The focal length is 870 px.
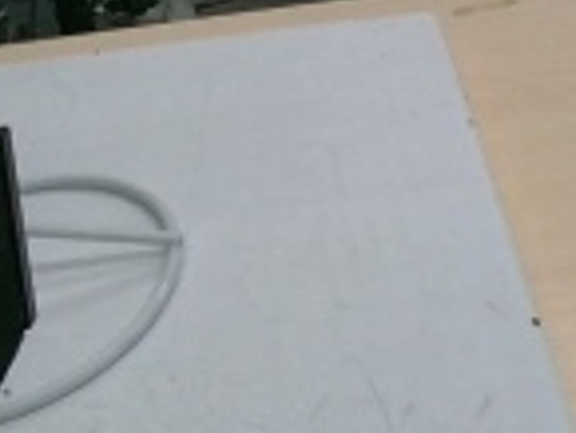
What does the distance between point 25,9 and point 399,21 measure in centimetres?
148.9

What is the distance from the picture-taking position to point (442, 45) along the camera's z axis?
44.8 cm

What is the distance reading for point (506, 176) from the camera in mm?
375

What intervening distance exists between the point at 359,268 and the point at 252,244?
0.150ft

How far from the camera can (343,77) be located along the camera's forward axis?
0.43m

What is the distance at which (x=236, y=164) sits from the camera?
38.4 centimetres

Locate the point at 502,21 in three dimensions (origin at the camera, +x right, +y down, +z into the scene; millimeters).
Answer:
(127, -115, 495)

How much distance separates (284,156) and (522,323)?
0.14 metres

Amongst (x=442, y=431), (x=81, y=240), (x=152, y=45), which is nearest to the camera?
(x=442, y=431)

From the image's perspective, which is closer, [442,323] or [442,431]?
[442,431]

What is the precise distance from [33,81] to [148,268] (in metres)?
0.20

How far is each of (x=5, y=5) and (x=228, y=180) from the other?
62.05 inches

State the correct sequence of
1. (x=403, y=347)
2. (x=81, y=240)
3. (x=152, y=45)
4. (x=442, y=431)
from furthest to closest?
(x=152, y=45), (x=81, y=240), (x=403, y=347), (x=442, y=431)

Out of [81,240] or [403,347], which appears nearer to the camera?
[403,347]

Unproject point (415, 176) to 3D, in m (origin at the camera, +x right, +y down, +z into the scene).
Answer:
(0.053, -0.017, 0.356)

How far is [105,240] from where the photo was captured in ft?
1.15

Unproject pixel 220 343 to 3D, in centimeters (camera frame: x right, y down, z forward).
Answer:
(-2.2, 4.2, 29.7)

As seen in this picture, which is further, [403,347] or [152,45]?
[152,45]

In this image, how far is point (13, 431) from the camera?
0.28m

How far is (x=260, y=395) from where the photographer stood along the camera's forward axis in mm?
277

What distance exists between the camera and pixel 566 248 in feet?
1.09

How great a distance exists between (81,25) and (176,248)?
1740 mm

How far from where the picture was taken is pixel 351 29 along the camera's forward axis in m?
0.48
